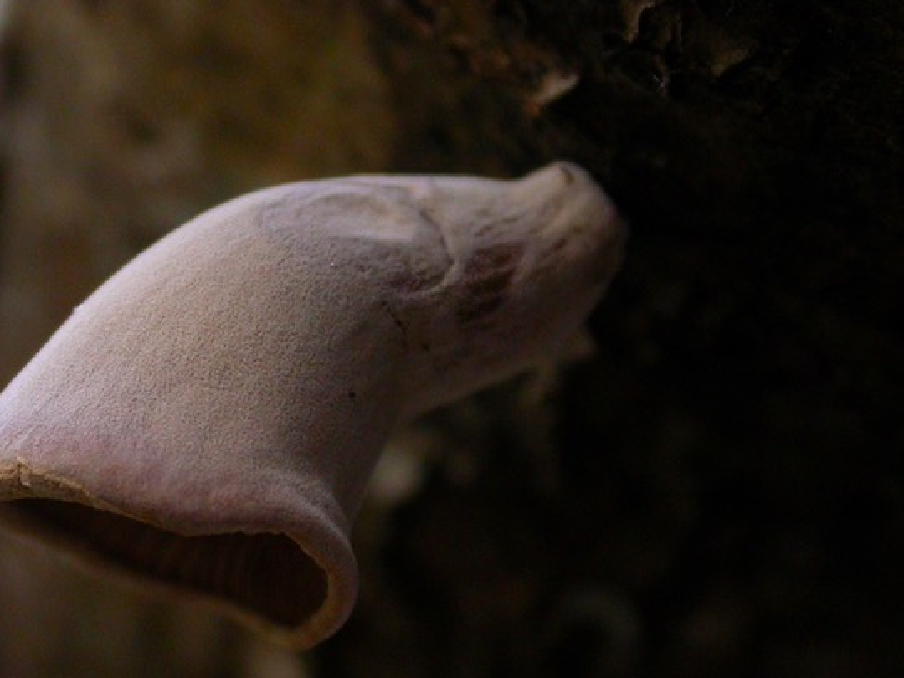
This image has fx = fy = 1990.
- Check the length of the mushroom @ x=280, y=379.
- 0.029 m
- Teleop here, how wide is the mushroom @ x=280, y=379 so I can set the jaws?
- 0.017 m
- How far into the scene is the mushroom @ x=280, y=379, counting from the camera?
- 0.082 m
